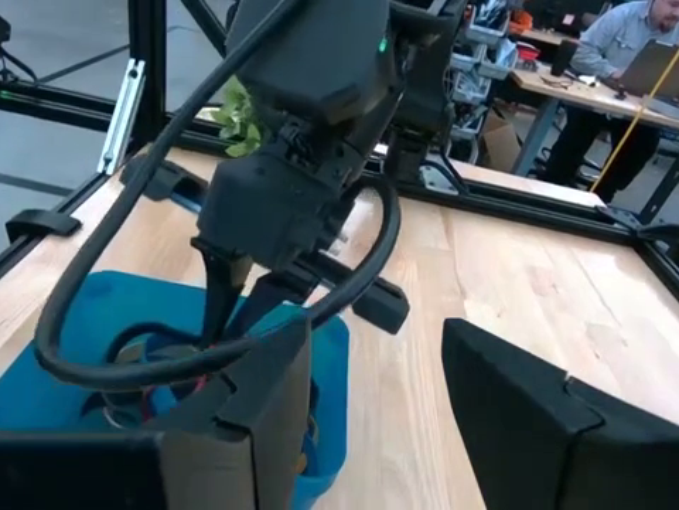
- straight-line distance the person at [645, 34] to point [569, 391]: 2.949 m
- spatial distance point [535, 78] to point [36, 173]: 2.234 m
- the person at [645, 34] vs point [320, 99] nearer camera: Point [320, 99]
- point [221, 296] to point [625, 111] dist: 2.269 m
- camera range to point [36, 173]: 1.866 m
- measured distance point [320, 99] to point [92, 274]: 0.220 m
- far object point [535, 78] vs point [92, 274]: Point [535, 78]
